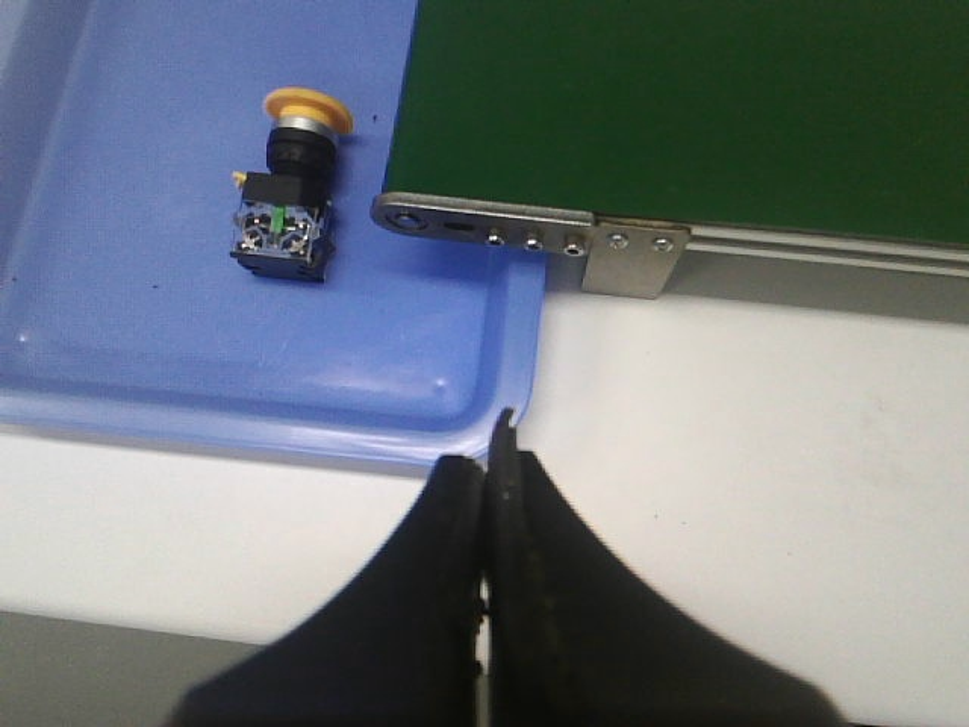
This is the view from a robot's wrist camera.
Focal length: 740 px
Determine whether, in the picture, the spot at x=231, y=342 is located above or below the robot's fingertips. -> above
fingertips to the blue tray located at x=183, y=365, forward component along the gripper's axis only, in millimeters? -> approximately 202 millimeters
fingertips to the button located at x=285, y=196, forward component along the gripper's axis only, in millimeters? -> approximately 215 millimeters
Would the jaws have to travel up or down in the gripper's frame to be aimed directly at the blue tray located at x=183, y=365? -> down
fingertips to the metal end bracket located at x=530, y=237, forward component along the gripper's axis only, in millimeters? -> approximately 166 millimeters
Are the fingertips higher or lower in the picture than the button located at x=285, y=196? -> lower
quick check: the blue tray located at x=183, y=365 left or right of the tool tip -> left
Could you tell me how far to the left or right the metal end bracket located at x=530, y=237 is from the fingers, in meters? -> 0.019 meters right
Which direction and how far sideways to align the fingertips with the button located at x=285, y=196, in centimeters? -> 8.0 centimeters left
